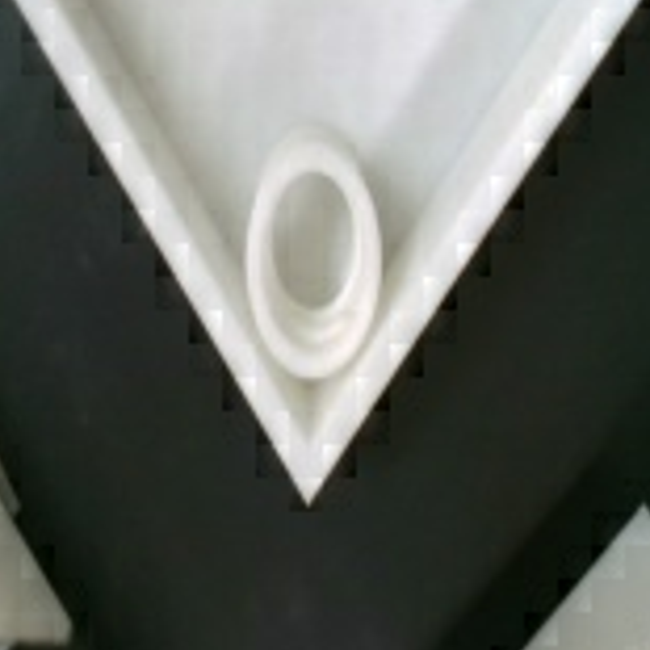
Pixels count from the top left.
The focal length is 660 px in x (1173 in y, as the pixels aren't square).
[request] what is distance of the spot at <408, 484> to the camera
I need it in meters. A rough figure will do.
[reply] Somewhere near 0.16 m.
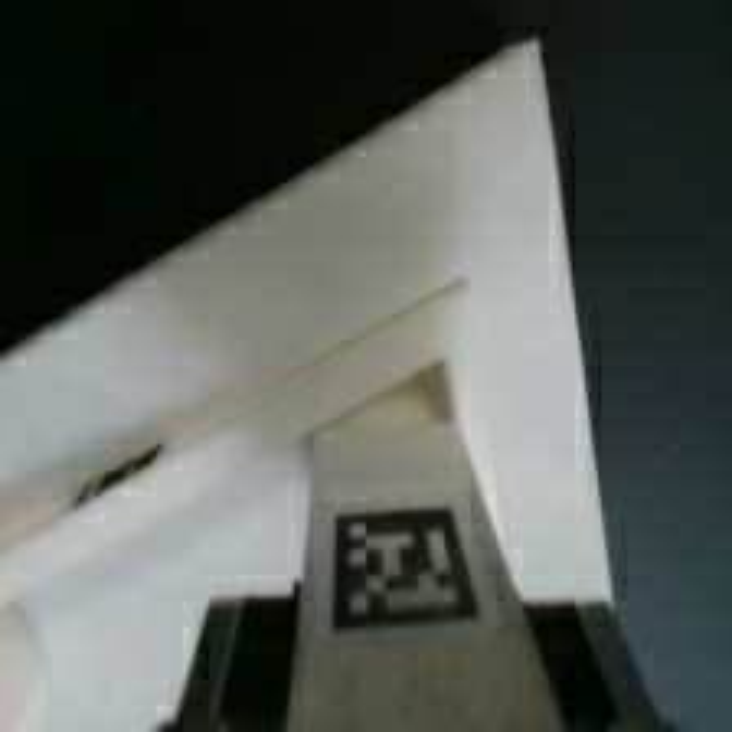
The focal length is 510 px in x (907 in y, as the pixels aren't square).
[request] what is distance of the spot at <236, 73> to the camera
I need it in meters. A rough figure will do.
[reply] Somewhere near 0.13 m.
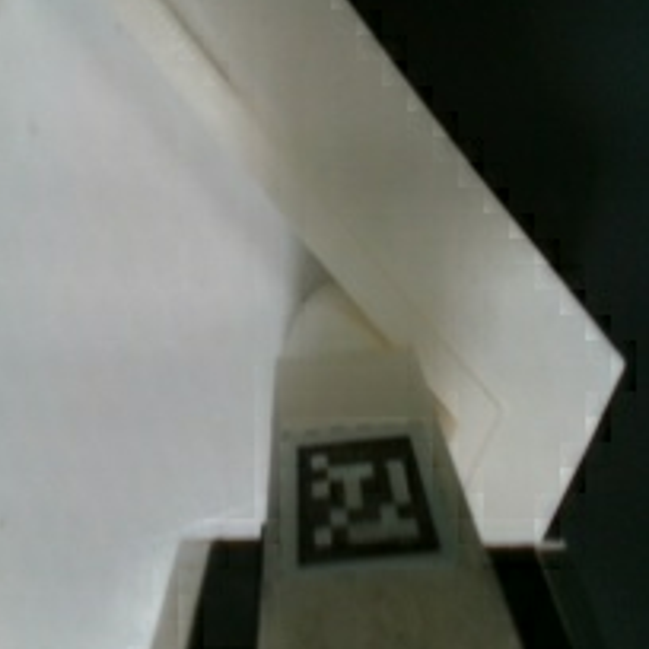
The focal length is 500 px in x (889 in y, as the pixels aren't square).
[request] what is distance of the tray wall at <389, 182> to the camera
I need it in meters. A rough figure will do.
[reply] Somewhere near 0.10 m.
